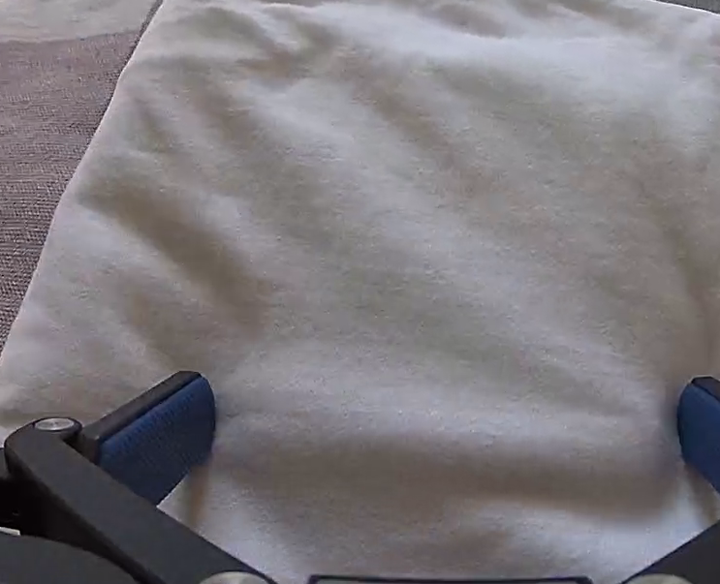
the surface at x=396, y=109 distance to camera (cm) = 18.4
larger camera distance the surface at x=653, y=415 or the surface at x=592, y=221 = surface at x=592, y=221
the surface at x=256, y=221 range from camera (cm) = 16.8
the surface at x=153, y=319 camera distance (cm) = 15.2
